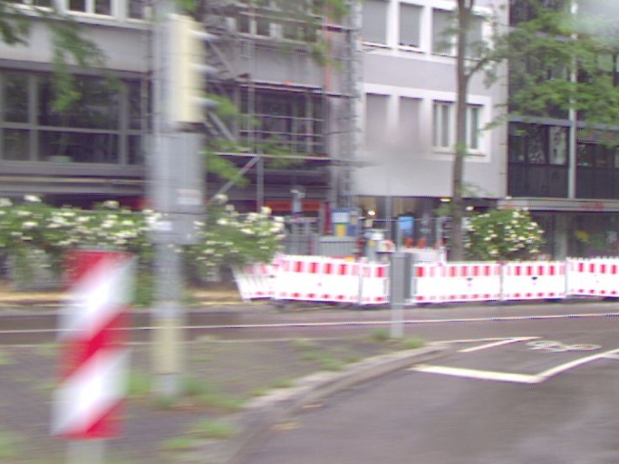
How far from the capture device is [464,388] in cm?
943

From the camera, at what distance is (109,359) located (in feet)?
16.0

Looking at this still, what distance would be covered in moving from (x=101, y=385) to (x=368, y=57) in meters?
26.2

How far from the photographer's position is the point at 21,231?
17.7 metres

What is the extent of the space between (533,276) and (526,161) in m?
11.2

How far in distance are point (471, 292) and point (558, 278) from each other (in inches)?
122

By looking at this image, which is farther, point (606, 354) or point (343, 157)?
point (343, 157)

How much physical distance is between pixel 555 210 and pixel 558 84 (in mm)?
8507

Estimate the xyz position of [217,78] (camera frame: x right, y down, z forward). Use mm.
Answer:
(-2681, -4224, 25429)

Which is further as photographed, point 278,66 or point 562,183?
point 562,183

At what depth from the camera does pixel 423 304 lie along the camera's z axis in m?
22.5

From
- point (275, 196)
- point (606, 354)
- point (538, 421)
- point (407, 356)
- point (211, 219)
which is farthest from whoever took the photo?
point (275, 196)

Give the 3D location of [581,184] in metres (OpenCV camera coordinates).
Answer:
(10.91, -1.86, 37.28)

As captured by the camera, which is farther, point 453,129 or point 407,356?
point 453,129

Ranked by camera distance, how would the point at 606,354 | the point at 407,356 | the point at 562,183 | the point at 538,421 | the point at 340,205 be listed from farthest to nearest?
the point at 562,183, the point at 340,205, the point at 606,354, the point at 407,356, the point at 538,421

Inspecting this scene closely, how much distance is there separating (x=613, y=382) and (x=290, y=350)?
3.58 meters

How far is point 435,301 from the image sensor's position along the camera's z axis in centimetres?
2246

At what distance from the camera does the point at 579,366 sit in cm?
1133

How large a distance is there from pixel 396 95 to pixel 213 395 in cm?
2493

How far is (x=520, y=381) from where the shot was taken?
988cm

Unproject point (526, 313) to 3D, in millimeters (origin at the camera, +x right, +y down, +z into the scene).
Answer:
(5727, 2090, 24435)

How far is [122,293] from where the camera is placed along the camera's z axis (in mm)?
4795

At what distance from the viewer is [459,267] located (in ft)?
76.0
